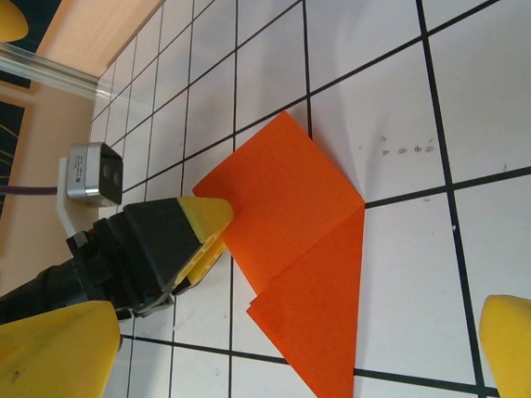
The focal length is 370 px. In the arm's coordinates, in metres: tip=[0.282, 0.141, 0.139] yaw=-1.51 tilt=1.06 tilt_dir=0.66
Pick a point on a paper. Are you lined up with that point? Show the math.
Paper: at (298, 235)
Where the gripper would land if it went straight down: (483, 313)
Offset right in the picture ≈ -0.108 m
Offset up in the picture ≈ 0.054 m
Picture right, in the arm's axes = (cos(yaw), sin(yaw)) = (cos(-1.51), sin(-1.51)) = (0.061, -0.998)
Picture up, in the arm's axes = (-sin(yaw), cos(yaw)) = (0.998, 0.061)
Move = offset right · picture right + offset up · picture up = -0.108 · (0.061, -0.998) + 0.054 · (0.998, 0.061) = (0.047, 0.111) m
Target = tip + move = (0.282, 0.141) + (0.047, 0.111) = (0.329, 0.252) m
Distance to move = √(0.047² + 0.111²) = 0.121 m
Lined up (within 0.02 m)? 0.121 ≥ 0.02, so no
